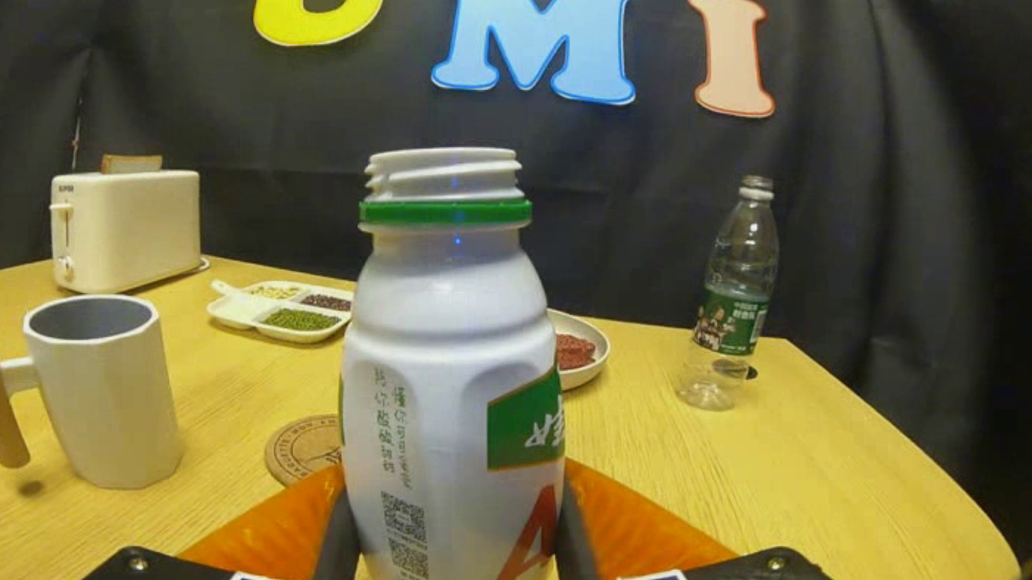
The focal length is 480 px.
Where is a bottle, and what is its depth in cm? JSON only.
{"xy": [448, 349], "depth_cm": 9.1}
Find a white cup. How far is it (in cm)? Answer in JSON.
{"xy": [94, 371], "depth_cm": 18.1}
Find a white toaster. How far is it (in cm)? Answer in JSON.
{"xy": [128, 239], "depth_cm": 55.2}
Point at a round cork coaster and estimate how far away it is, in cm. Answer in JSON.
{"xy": [305, 445], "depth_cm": 27.7}
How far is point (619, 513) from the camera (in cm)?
10.3
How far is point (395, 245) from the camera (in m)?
0.097
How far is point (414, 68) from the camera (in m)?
0.778
